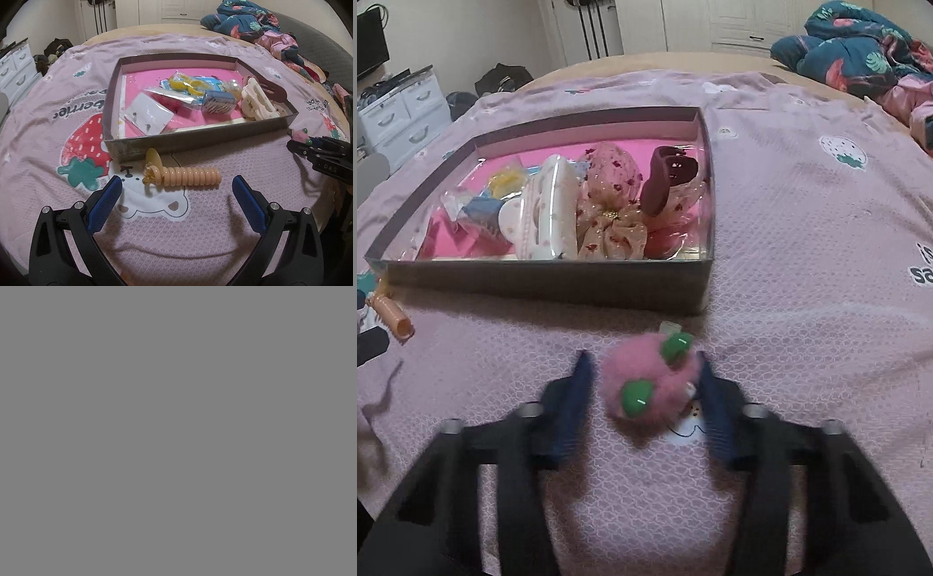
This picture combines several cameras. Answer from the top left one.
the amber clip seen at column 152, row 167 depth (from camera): 5 in
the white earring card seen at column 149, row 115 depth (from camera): 6 in
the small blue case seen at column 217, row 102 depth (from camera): 7 in
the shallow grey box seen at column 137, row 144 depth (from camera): 5 in
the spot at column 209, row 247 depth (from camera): 3 in
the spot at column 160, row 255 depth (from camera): 3 in
